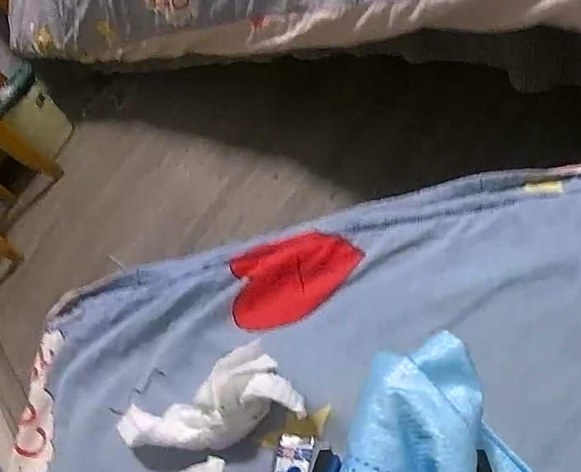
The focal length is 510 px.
**What's the distance from my viewpoint to the spot at pixel x=523, y=274? Use centimetres.**
Looks like 23.9 cm.

**What's the distance from my viewpoint to the spot at pixel x=171, y=7? Use centimetres.**
Looks like 75.2 cm.

**What's the distance from my viewpoint to the spot at pixel x=123, y=95? Use centimetres.**
Looks like 140.8 cm.

**What's the distance from my viewpoint to the spot at pixel x=308, y=426? Use centimetres.**
Looks like 25.5 cm.

**What's the distance from my viewpoint to the spot at pixel x=64, y=123? Use centimetres.**
Looks like 149.5 cm.

**What's the distance from my viewpoint to the spot at pixel x=169, y=383? Use centimetres.**
Looks like 33.0 cm.

**Camera distance of the spot at pixel x=492, y=190? Use centimetres.**
Maybe 27.7 cm.

**Find the real distance, not the image one, between the spot at pixel x=523, y=274 and the spot at pixel x=308, y=426. Use centimetres.**
The distance is about 13.9 cm.

